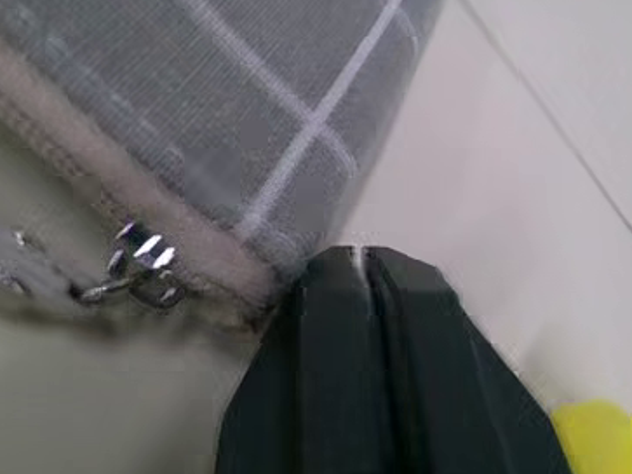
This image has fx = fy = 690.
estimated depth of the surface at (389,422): 65 mm.
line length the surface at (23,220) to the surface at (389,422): 49 mm.
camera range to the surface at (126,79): 80 mm.
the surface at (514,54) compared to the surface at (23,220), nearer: The surface at (23,220).
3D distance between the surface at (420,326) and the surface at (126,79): 44 mm.
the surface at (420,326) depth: 70 mm.
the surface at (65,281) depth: 82 mm.
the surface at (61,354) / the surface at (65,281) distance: 10 mm.
